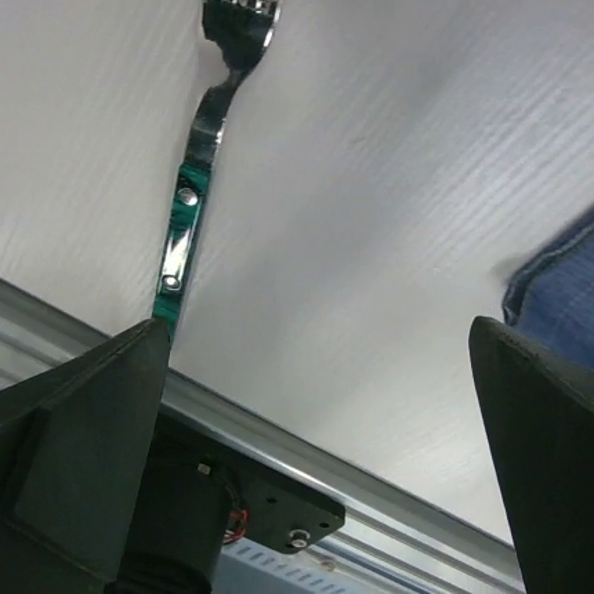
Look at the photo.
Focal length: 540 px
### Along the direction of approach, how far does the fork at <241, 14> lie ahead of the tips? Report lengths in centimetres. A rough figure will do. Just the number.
9

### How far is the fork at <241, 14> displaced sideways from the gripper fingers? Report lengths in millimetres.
25 left

